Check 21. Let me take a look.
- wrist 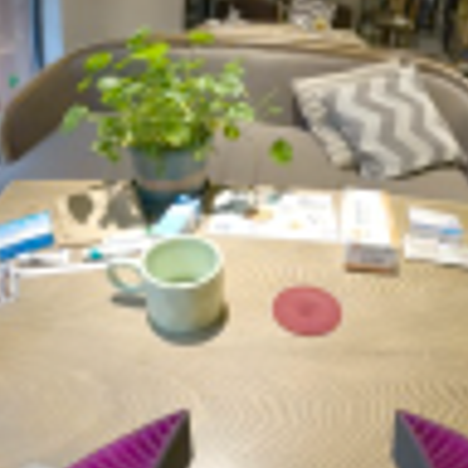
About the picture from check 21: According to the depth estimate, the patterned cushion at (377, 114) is 136.1 centimeters from the camera.
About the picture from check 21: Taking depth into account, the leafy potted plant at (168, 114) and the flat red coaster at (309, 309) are 35.4 centimeters apart.
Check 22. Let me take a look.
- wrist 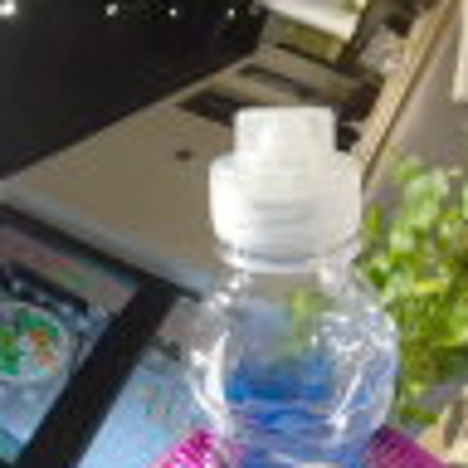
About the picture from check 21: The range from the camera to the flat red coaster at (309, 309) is 54.5 centimeters.
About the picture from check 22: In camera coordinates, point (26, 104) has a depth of 240.2 centimeters.
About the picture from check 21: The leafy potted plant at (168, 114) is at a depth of 62.7 centimeters.
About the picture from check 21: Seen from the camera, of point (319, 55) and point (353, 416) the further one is point (319, 55).
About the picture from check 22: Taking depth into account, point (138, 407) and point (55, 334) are 42.6 centimeters apart.
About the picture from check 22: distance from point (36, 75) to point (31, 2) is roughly 49.8 centimeters
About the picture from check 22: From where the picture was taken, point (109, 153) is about 265.2 centimeters away.
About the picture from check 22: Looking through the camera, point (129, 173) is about 250.2 centimeters away.
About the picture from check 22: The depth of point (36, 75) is 237.8 centimeters.
